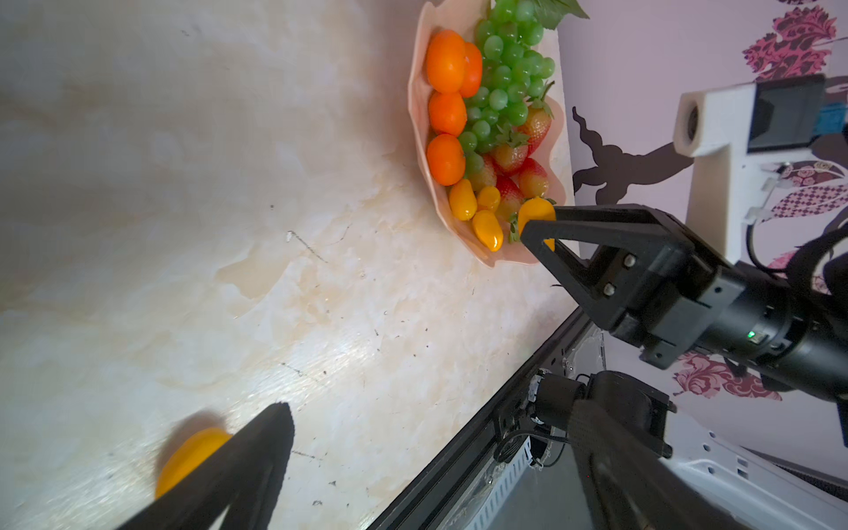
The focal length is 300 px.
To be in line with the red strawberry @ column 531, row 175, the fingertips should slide 0.11 metres right.
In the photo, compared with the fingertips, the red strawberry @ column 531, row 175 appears higher.
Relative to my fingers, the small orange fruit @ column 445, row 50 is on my right.
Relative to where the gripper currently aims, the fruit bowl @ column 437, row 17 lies 0.01 metres right and 0.14 metres up.
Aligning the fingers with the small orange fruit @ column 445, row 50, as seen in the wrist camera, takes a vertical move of 0.12 metres up.
